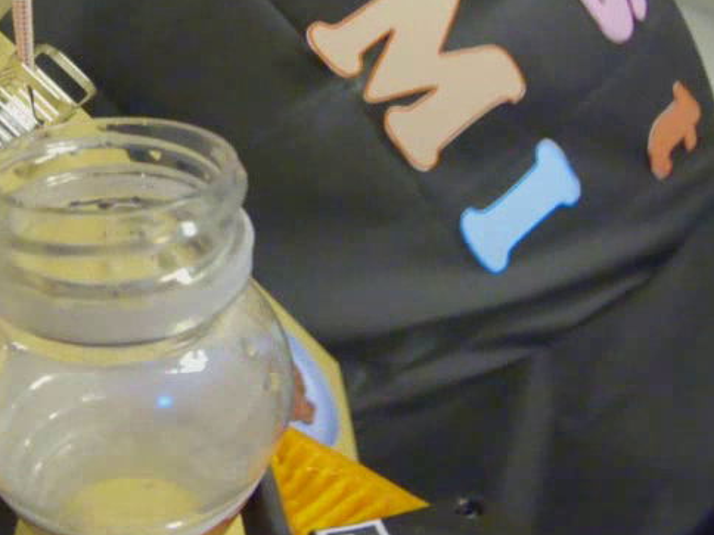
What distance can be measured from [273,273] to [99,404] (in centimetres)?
82.0

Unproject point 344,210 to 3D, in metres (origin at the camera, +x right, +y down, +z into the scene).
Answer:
(-0.021, -0.115, 0.865)

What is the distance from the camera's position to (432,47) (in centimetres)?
78.7

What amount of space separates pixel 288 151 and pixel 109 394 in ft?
2.54

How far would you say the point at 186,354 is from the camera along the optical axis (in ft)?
0.25

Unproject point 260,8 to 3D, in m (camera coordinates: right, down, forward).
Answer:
(-0.120, -0.489, 0.691)

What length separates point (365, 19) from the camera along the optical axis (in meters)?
0.74

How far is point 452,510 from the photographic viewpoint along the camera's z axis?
0.293ft

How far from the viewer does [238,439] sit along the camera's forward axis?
0.08 meters

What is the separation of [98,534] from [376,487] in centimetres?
6.4

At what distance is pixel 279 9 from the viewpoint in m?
0.70

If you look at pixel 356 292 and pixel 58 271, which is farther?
pixel 356 292

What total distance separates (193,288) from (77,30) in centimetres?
83.4

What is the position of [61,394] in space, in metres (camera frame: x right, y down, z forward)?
(-0.046, 0.026, 0.067)

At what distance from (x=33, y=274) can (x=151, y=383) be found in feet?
0.10

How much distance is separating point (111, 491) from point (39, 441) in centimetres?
1.7

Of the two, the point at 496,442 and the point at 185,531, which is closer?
the point at 185,531

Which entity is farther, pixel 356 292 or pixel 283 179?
pixel 356 292

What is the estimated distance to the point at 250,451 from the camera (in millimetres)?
87

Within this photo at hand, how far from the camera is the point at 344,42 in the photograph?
29.41 inches

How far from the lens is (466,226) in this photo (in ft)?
3.07

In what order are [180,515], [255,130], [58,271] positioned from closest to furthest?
1. [58,271]
2. [180,515]
3. [255,130]

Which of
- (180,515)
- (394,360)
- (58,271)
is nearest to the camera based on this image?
(58,271)
